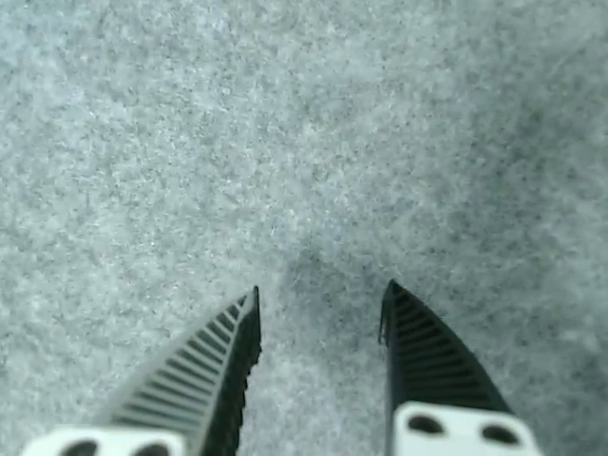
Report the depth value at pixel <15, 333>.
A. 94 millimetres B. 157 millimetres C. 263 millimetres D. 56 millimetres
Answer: B
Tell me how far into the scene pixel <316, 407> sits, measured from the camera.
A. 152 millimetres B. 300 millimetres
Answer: A
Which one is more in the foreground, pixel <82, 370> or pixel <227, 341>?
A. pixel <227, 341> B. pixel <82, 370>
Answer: A
